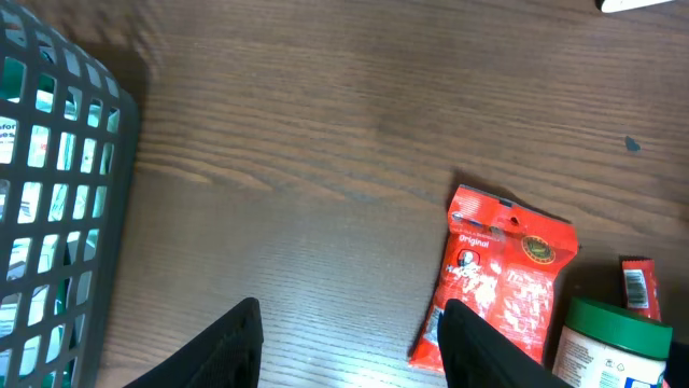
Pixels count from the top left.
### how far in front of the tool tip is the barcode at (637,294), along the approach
The barcode at (637,294): 0.16 m.

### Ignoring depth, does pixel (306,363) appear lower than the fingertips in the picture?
Yes.

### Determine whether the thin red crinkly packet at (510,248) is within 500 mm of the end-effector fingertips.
yes

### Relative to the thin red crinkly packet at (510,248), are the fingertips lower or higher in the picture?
In the picture, the fingertips appear lower than the thin red crinkly packet at (510,248).

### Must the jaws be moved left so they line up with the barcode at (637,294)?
no

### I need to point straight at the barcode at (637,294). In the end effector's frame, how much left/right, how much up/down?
Go 0.25 m right and 0.14 m down.

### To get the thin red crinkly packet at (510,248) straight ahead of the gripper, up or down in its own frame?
Shift down.

